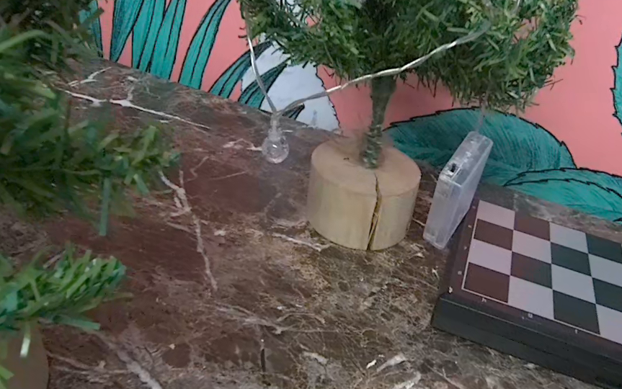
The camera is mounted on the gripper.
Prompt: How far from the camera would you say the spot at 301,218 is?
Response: 16.7 inches

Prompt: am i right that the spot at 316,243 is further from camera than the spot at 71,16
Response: yes

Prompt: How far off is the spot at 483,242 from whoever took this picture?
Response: 14.6 inches

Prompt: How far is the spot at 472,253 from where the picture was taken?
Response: 14.0 inches

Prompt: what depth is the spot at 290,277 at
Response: 14.2 inches

